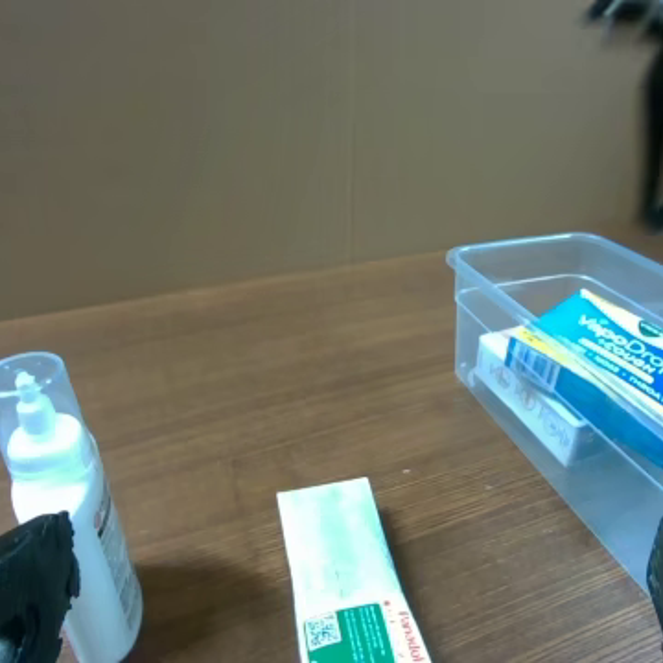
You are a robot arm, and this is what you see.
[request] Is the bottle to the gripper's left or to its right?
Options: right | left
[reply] left
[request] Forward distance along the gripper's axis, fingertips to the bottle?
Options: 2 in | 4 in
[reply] 4 in
